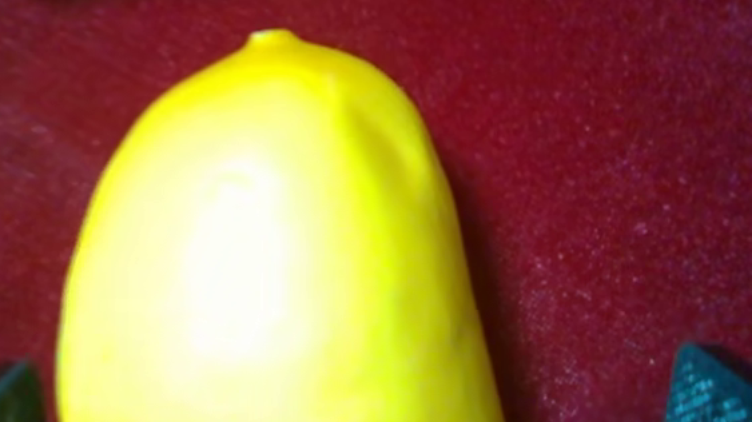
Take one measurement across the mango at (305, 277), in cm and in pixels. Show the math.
True size ≈ 5.4 cm
Edges: (67, 277), (468, 277)
Size in pixels = 468 − 67 = 401 px
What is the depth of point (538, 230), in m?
0.15
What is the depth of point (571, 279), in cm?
14.7
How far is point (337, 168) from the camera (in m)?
0.10
